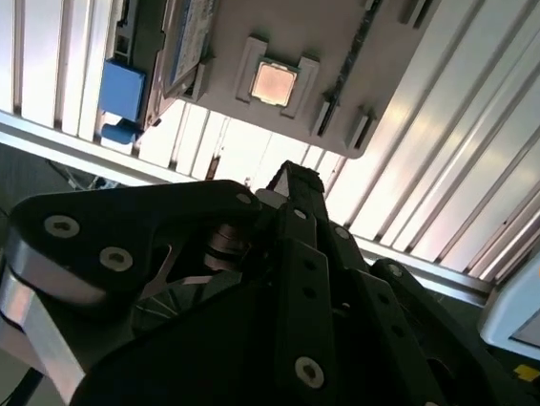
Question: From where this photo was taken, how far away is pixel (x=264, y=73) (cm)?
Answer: 32.3

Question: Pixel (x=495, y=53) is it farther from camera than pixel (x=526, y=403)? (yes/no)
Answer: yes

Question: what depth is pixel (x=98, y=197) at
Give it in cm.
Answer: 8.9

